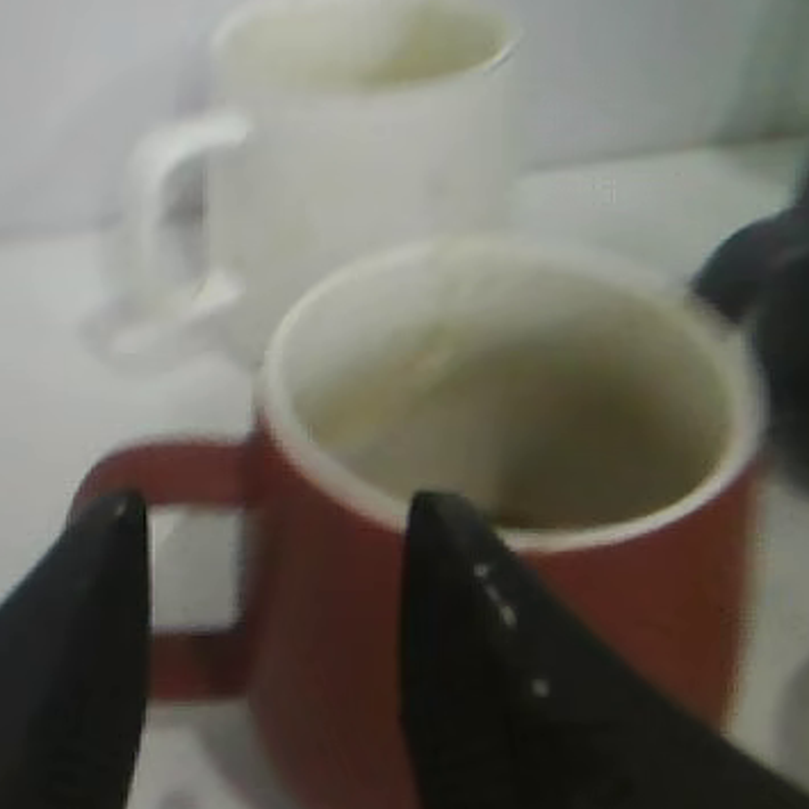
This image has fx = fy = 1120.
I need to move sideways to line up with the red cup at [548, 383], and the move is 2.1 inches to the right.
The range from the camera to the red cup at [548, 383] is 8.4 inches.
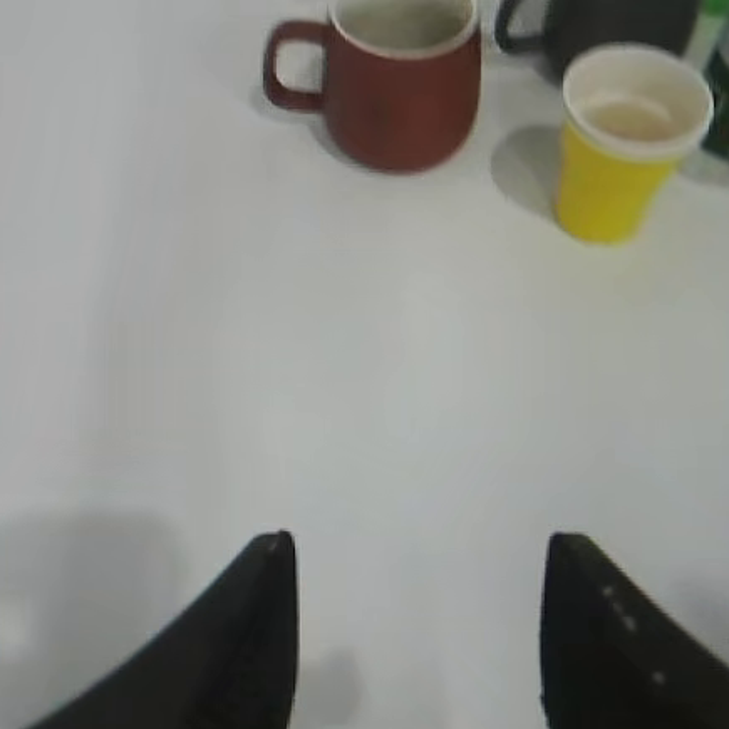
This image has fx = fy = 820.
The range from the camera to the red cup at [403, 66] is 16.0 inches.
